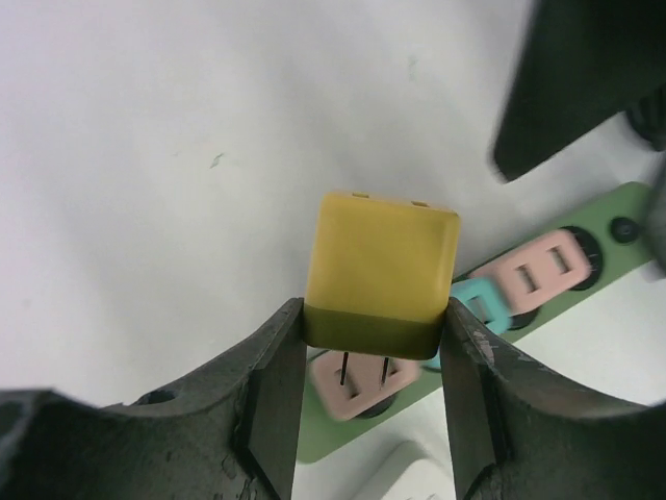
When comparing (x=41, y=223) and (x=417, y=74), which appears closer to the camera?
(x=41, y=223)

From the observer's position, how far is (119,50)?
0.28 metres

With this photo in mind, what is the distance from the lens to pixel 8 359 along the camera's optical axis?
0.808ft

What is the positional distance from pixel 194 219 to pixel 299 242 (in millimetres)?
60

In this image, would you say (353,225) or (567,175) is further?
(567,175)

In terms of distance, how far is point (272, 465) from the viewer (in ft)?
0.31

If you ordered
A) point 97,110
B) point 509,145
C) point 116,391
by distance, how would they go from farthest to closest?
point 97,110, point 116,391, point 509,145

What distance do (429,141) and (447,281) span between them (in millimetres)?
176

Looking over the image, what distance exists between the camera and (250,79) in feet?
0.92

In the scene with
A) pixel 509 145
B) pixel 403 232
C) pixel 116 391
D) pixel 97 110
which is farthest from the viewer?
pixel 97 110

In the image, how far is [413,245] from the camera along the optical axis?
0.392 feet

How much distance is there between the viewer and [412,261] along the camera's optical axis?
0.394 ft

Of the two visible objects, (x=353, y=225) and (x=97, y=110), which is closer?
(x=353, y=225)

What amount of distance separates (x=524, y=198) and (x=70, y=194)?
0.871ft

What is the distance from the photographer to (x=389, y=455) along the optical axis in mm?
244

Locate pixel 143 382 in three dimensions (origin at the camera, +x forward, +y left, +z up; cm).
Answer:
(24.6, 9.9, -7.0)

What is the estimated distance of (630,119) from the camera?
28.3 centimetres

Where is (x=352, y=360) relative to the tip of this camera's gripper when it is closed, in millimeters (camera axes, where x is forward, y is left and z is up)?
(29, 6, -25)

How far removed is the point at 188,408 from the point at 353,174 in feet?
0.72

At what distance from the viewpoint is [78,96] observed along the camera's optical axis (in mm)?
273

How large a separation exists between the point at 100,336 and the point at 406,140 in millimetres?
205

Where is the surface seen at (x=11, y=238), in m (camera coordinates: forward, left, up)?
(0.257, 0.170, 0.006)

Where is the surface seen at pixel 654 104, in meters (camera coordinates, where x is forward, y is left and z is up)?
(0.271, -0.210, 0.095)

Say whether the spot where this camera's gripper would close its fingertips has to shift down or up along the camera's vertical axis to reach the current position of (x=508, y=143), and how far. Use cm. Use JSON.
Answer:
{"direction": "up", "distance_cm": 5.5}

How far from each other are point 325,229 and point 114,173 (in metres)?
0.19

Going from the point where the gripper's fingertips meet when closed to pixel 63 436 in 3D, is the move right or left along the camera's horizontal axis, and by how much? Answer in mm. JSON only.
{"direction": "left", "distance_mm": 36}

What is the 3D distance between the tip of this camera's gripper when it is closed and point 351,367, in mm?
40
